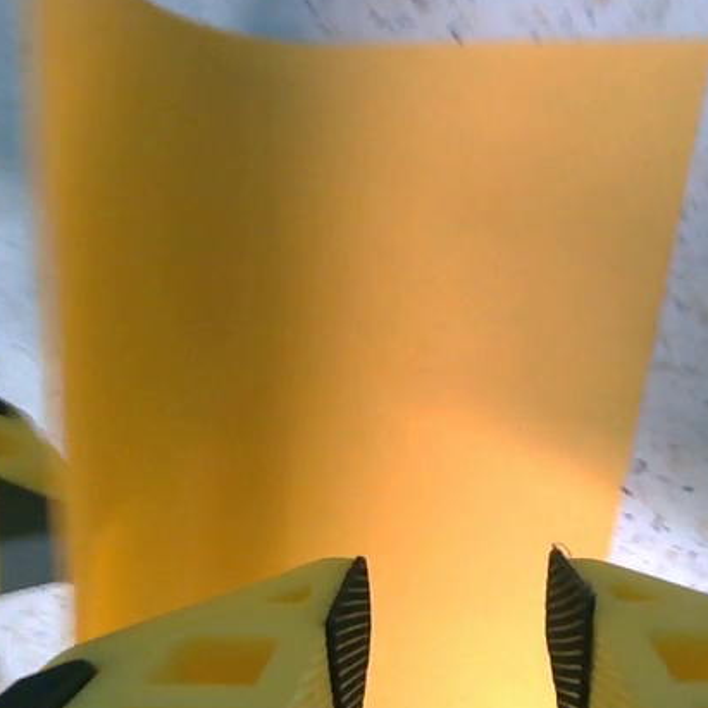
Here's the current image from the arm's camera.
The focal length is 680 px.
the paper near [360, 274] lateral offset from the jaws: 2.2 cm left.
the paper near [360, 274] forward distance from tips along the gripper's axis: 7.8 cm.
